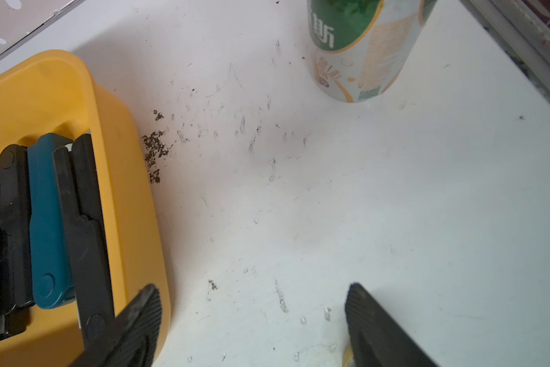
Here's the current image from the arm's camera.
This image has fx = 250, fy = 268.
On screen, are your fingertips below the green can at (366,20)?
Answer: yes
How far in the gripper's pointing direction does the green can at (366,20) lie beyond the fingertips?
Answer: 6.4 cm
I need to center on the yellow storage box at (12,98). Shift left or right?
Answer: left
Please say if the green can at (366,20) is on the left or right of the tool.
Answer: right
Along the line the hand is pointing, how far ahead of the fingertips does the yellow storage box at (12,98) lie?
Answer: 14.7 cm
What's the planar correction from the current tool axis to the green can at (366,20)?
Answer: right: 5.0 cm, up: 8.7 cm
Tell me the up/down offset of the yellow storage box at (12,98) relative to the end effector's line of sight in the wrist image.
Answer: up: 3.0 cm
